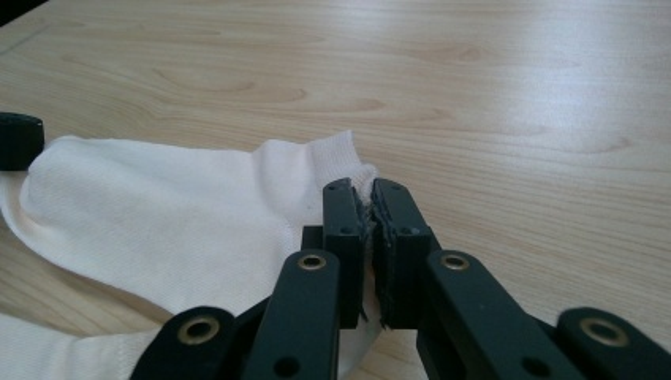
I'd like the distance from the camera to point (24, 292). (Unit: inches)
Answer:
~6.2 in
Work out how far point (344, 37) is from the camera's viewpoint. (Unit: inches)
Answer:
~9.9 in
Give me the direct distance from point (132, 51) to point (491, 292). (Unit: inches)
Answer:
~13.4 in
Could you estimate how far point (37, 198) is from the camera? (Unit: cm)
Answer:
~14.9 cm
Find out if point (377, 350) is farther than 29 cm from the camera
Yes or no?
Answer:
no
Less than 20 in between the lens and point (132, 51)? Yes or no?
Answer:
yes
